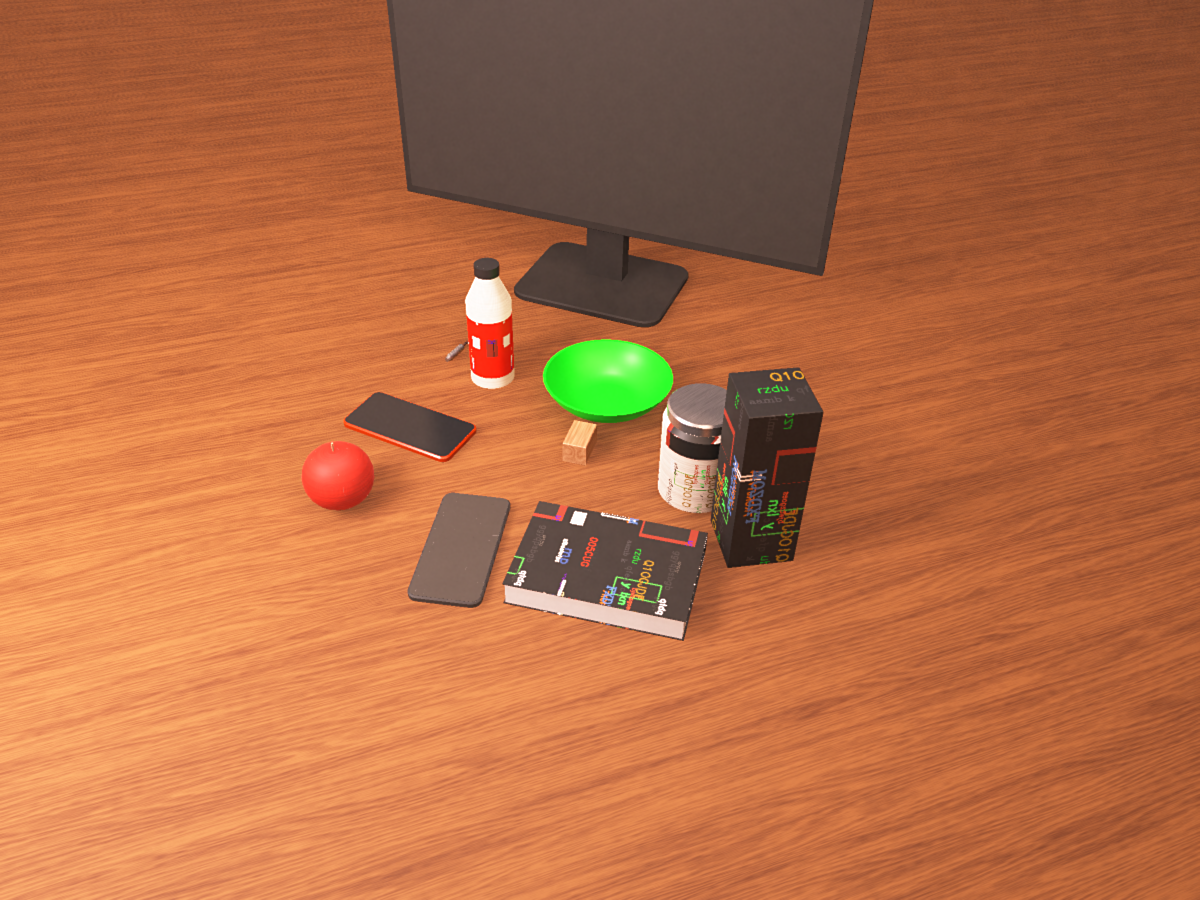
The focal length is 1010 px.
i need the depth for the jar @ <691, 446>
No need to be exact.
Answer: around 3 ft
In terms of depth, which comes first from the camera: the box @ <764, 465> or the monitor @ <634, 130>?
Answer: the box
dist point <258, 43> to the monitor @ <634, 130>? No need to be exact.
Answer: around 4 ft
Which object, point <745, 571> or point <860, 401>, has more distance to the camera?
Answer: point <860, 401>
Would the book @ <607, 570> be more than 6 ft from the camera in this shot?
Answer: no
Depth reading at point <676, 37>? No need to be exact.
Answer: around 4 ft
